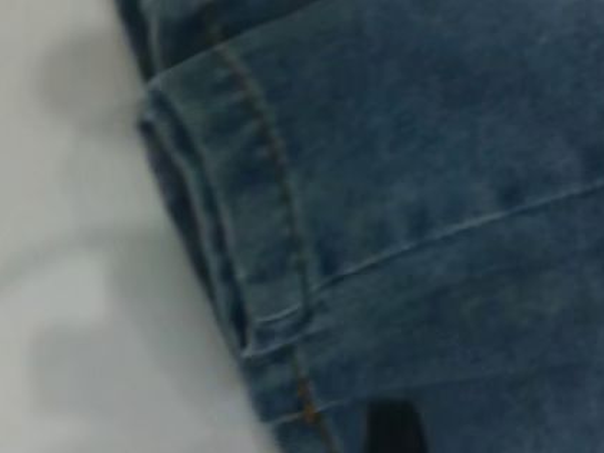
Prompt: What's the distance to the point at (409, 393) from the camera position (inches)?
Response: 8.4 inches.

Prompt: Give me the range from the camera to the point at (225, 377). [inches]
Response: 9.6 inches.

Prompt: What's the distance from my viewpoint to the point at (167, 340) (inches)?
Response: 9.6 inches.

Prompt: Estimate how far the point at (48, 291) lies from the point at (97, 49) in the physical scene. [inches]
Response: 2.7 inches.

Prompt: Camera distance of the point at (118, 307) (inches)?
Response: 9.7 inches.

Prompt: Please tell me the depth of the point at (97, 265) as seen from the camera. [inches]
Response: 9.8 inches.

